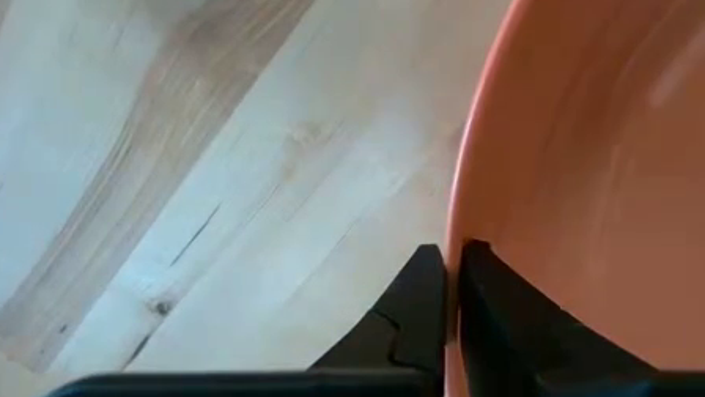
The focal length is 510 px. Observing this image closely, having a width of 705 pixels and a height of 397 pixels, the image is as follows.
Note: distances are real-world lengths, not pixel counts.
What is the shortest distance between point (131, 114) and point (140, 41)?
0.82 inches

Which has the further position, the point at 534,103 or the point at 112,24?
the point at 112,24

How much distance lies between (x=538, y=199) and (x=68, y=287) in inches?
6.16

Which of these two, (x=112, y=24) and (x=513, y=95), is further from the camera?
(x=112, y=24)

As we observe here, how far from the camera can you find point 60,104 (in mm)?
148

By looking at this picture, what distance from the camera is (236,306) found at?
6.59 inches

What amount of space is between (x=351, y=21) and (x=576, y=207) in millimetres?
68

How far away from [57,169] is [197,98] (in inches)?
2.15

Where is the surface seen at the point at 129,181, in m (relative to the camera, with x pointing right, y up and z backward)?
(-0.064, 0.005, -0.155)

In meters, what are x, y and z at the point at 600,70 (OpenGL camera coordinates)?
(0.053, 0.027, -0.102)

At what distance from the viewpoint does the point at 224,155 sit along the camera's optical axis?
0.468 ft

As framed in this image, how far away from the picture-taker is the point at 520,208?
11.1cm

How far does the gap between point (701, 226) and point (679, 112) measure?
0.029 metres

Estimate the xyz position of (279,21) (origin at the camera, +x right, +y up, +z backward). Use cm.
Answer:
(-1.7, 4.2, -12.1)

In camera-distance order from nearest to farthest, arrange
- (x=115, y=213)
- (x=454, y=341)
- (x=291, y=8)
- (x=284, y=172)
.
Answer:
(x=454, y=341) < (x=291, y=8) < (x=284, y=172) < (x=115, y=213)

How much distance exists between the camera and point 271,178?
5.60 inches

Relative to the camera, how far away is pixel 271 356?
17.4 centimetres

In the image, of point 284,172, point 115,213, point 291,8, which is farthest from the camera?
point 115,213

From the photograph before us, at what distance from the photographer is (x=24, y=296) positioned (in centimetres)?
19.0

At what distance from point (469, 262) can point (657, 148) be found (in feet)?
0.179

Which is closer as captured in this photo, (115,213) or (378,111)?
(378,111)

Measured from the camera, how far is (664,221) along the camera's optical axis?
4.46 inches

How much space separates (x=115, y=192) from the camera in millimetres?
158
